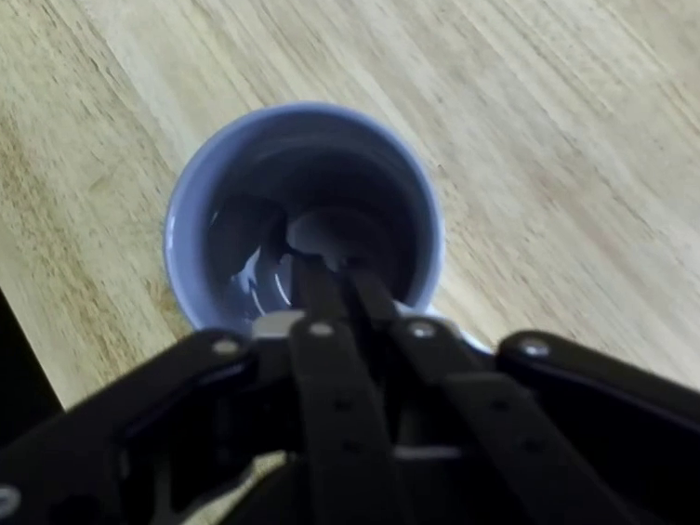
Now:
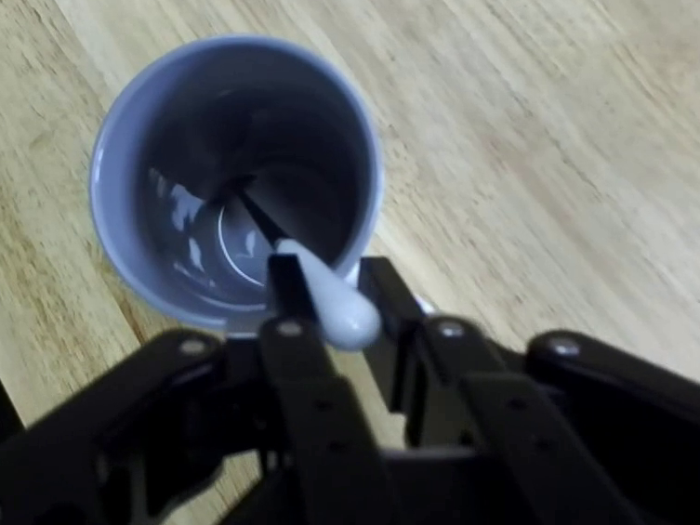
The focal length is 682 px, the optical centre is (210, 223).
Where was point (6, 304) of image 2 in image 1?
[71, 341]
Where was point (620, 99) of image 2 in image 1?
[669, 137]
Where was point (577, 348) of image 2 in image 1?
on the gripper
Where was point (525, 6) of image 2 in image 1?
[571, 46]
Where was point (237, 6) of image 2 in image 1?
[287, 53]
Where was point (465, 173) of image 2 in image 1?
[515, 211]
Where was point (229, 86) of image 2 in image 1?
[289, 144]
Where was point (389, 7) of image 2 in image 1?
[435, 51]
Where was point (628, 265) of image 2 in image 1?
[683, 300]
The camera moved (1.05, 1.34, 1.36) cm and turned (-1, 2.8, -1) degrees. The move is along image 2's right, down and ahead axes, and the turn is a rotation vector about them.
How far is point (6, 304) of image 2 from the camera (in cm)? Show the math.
In image 1: (71, 341)
Lens distortion: small
Corrected for the turn = (71, 341) rotated by (1, -2.8, 1) degrees = (34, 327)
Parallax in x = 34 - 6 = 28 px
Pixels from centre = 34 - 210 = -176 px
Depth = (focal length * move right - pixels from centre * move ahead) / parallax = (682 * 1.05 - (-176) * 1.36) / 28 = (716.1 - (-239.36)) / 28 = 955.46 / 28 = 34.1 cm
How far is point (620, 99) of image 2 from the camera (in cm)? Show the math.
In image 1: (669, 137)
Lens distortion: small
Corrected for the turn = (669, 137) rotated by (1, -2.8, 1) degrees = (624, 135)
Parallax in y = 135 - 99 = 36 px
Pixels from centre = 135 - 223 = -88 px
Depth = (focal length * move down - pixels from centre * move ahead) / parallax = (682 * 1.34 - (-88) * 1.36) / 36 = (913.88 - (-119.68)) / 36 = 1033.56 / 36 = 28.7 cm
